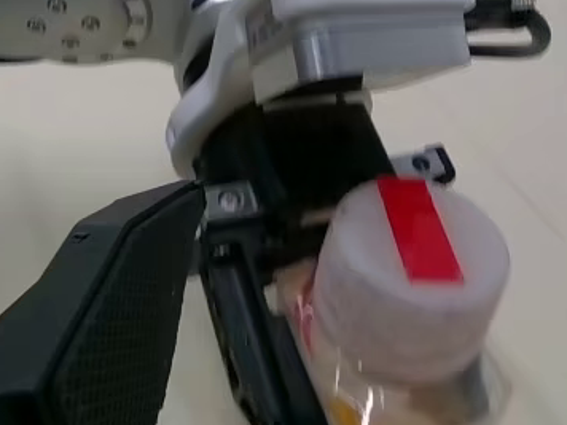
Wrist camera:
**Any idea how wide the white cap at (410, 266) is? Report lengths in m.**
Approximately 0.037 meters

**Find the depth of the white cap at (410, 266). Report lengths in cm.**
Approximately 12.4 centimeters

